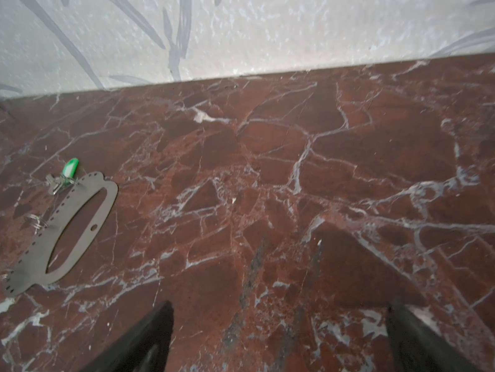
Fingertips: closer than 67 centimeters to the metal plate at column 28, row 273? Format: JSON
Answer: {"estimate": true}
